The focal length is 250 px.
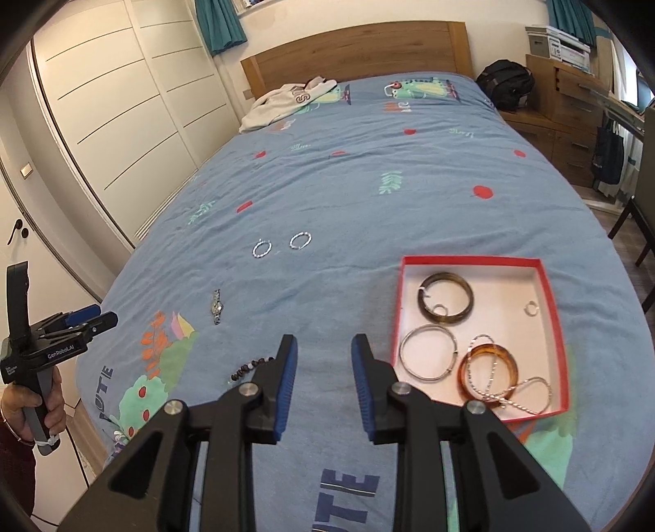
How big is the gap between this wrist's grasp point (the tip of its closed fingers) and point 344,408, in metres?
0.164

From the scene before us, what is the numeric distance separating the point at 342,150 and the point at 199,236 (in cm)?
46.5

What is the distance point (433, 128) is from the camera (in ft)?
2.173

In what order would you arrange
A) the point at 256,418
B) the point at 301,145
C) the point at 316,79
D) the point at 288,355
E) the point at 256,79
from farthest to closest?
the point at 256,79
the point at 316,79
the point at 301,145
the point at 288,355
the point at 256,418

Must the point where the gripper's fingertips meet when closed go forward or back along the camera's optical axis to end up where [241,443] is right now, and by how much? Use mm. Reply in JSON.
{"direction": "back", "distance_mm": 75}

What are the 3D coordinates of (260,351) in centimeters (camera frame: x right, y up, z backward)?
(-8.7, -10.5, -32.8)

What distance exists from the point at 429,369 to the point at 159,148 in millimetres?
1578

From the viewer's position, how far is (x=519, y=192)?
1.274ft

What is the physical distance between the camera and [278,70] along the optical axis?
1312 millimetres

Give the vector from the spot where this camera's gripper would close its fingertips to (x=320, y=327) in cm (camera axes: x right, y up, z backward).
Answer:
(-0.5, -3.1, -19.2)

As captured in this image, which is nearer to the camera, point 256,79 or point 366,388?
point 366,388

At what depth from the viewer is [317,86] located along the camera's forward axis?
43.75 inches

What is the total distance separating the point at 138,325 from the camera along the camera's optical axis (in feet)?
1.446

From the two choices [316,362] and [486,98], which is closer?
[316,362]

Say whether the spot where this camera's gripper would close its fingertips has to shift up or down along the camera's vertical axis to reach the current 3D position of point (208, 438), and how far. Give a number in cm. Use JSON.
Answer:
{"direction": "down", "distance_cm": 1.7}

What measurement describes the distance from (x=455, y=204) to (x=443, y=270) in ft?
0.588

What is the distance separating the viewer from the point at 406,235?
388mm

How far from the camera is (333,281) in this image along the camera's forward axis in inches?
14.27

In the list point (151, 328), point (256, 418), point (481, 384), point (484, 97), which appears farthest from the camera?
point (484, 97)

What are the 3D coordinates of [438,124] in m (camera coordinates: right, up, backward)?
(0.394, 0.520, -0.682)

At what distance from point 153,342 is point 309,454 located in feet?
1.193

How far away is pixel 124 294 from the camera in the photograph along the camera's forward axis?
1.777ft

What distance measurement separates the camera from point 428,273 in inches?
12.63

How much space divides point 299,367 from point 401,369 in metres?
0.123

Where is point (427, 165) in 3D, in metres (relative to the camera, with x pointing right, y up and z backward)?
(0.247, 0.262, -0.521)

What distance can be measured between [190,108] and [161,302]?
1.499 metres

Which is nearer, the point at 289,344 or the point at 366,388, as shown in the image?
the point at 366,388
